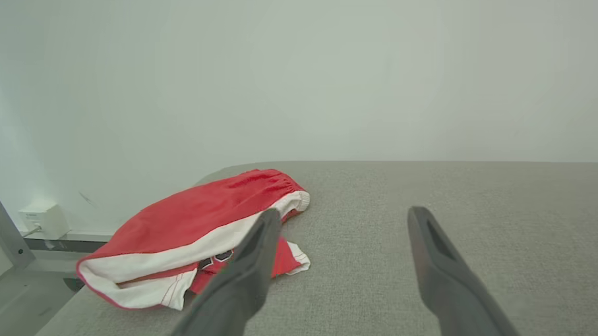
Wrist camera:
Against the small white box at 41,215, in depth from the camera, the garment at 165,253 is closer.
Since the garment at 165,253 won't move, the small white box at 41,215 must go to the right in the image to meet it.
